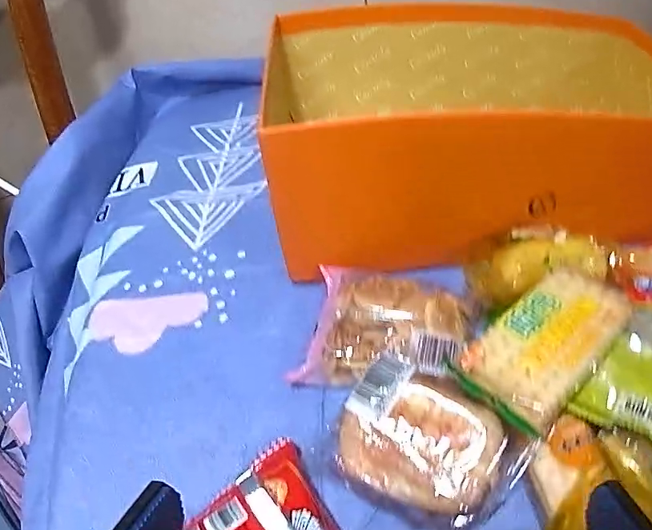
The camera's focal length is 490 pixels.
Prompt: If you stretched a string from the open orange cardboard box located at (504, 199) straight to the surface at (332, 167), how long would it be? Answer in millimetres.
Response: 102 millimetres

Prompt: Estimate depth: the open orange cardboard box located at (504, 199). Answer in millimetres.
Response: 273 millimetres

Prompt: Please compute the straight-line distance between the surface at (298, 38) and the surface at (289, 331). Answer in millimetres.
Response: 262 millimetres

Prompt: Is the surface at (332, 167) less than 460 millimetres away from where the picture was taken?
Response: yep

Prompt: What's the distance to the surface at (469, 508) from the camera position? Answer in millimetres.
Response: 186 millimetres

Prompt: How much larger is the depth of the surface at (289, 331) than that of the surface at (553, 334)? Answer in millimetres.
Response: 90 millimetres

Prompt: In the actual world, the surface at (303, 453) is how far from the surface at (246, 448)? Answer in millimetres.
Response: 32 millimetres

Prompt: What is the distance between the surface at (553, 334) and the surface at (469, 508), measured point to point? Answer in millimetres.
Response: 87 millimetres

